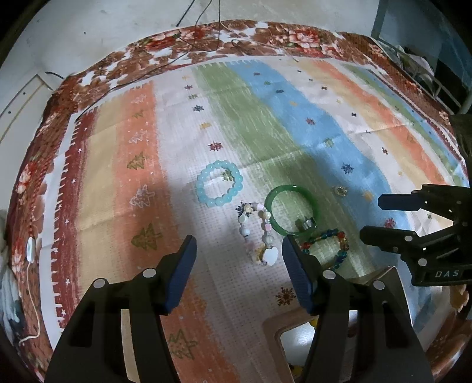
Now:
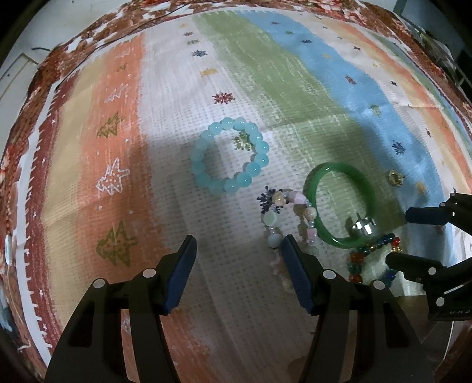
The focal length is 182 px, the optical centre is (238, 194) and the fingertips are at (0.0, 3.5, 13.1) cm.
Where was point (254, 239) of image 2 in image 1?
[234, 232]
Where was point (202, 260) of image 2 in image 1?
[203, 245]
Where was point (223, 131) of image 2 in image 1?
[215, 169]
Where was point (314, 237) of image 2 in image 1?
[271, 230]
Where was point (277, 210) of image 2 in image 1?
[247, 214]
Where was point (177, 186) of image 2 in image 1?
[187, 203]
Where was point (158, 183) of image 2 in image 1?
[175, 200]
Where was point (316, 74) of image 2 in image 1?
[282, 121]
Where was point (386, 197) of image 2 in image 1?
[331, 205]
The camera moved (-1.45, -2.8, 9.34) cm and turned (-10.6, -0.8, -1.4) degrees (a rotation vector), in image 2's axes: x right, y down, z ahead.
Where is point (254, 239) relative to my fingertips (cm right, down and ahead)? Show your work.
Match in image 1: (234, 232)
Lens distortion: small
Corrected for the turn = (234, 232) rotated by (10.6, 0.8, 1.4) degrees = (236, 198)
Disparity in y = 198 - 239 = -41 px
Pixels from centre = 198 - 194 = 4 px
Depth = (focal length * move down - pixels from centre * move ahead) / disparity = (182 * (-2.8) - 4 * 9.34) / (-41) = (-509.6 - 37.36) / (-41) = -546.96 / (-41) = 13.3 cm
Right of the camera = (x - centre x) * depth / focal length = (254 - 238) * 13.3 / 182 = 1.2 cm
Down from the camera = (y - centre y) * depth / focal length = (239 - 194) * 13.3 / 182 = 3.3 cm
From the fingertips = (right, down, depth) - fingertips = (1.2, 3.3, 13.3) - (0.0, 3.5, 13.1) = (1.2, -0.2, 0.2) cm
Between the fingers? yes
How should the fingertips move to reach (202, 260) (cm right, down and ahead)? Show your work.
Match in image 1: (203, 245)
Lens distortion: small
Corrected for the turn = (203, 245) rotated by (10.6, 0.8, 1.4) degrees = (206, 209)
Disparity in y = 209 - 260 = -51 px
Pixels from centre = 209 - 194 = 15 px
Depth = (focal length * move down - pixels from centre * move ahead) / disparity = (182 * (-2.8) - 15 * 9.34) / (-51) = (-509.6 - 140.1) / (-51) = -649.7 / (-51) = 12.7 cm
Right of the camera: about -2.7 cm
Down from the camera: about 4.9 cm
From the fingertips = (right, down, depth) - fingertips = (-2.7, 4.9, 12.7) - (0.0, 3.5, 13.1) = (-2.7, 1.4, -0.4) cm
Between the fingers? maybe
